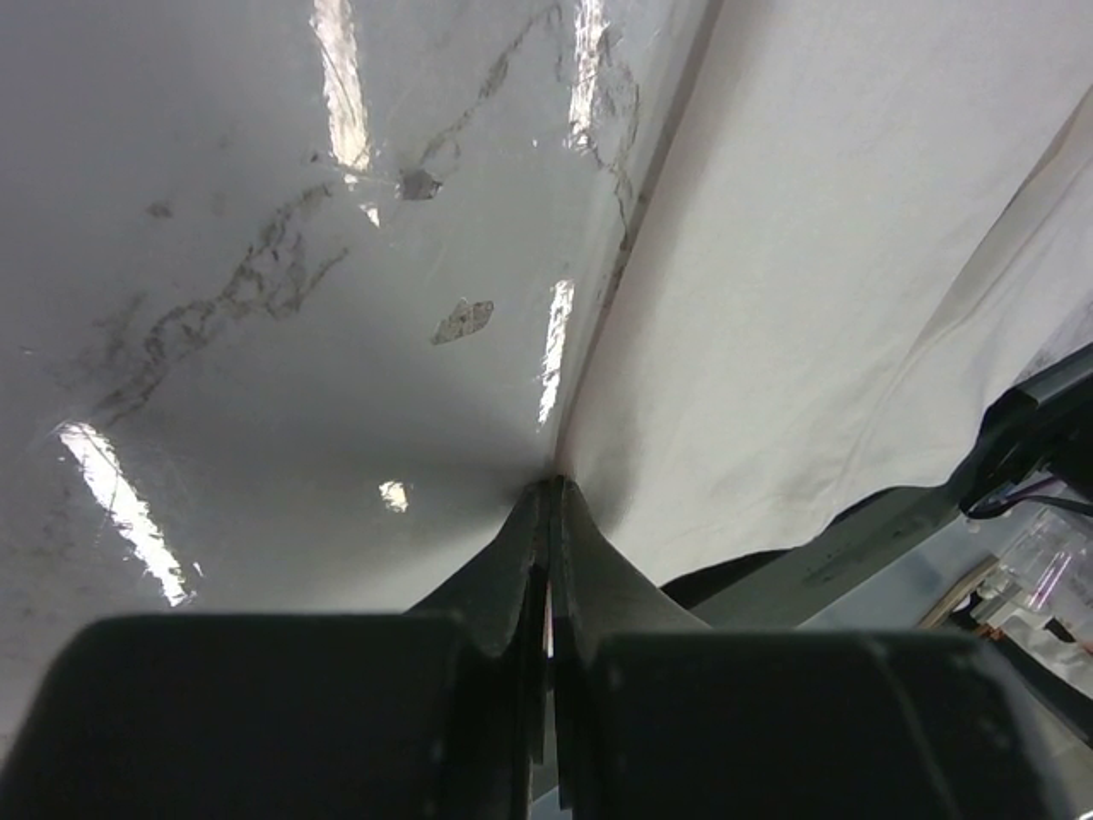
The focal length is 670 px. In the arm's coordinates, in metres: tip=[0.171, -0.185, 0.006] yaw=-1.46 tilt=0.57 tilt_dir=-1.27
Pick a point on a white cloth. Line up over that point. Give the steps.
White cloth: pixel (813, 337)
Spot straight below the gripper: (546, 493)
Error right in the image ≈ 0.080 m
Error up in the image ≈ 0.011 m
Image right, in the arm's axes = (cos(yaw), sin(yaw)) = (cos(-1.46), sin(-1.46)) = (0.111, -0.994)
Image up, in the arm's axes = (-sin(yaw), cos(yaw)) = (0.994, 0.111)
Move = error right × image right + error up × image up = 0.080 × (0.111, -0.994) + 0.011 × (0.994, 0.111) = (0.020, -0.078) m
Goal = tip + move = (0.171, -0.185) + (0.020, -0.078) = (0.191, -0.263) m
Length of the move = √(0.020² + (-0.078)²) = 0.081 m
Lined up already (within 0.02 m)? 0.081 ≥ 0.02, so no
